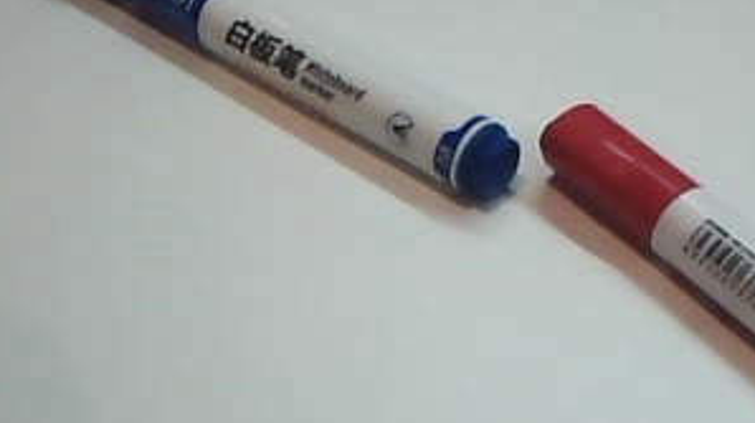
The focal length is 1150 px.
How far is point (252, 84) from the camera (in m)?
0.257
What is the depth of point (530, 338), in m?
0.209
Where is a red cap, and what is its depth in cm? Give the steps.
Position in the image: (616, 176)
Edges: (585, 201), (635, 137)
Size in pixels = √((635 - 585)² + (201 - 137)²) = 81 px
Actual size ≈ 1.6 cm
Distance = focal length · actual size / size in pixels = 1150 · 1.6 / 81 = 22.7 cm
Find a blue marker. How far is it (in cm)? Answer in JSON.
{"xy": [447, 143], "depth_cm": 22.4}
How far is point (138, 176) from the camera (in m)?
0.239
